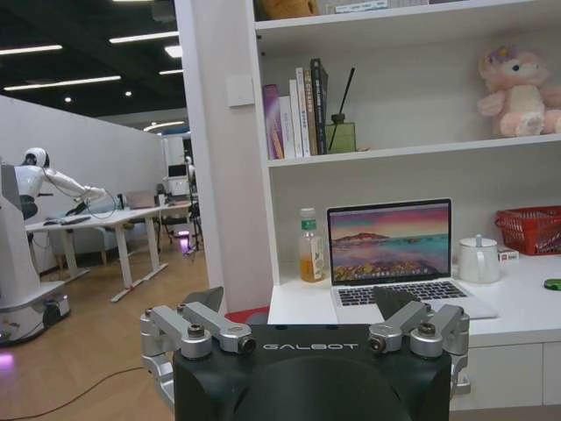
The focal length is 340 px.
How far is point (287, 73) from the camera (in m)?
1.100
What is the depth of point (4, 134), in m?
3.845
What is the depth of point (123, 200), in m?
4.818
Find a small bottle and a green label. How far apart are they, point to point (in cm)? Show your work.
Small bottle: at (310, 245), depth ≈ 93.8 cm
Green label: at (308, 224), depth ≈ 94.7 cm
Gap in the image plane ≈ 5.7 cm
Depth gap = 94.7 - 93.8 = 0.9 cm
Straight-line distance = √(gap in the image plane² + depth gap²) = √(5.7² + 0.9²) = 5.8 cm
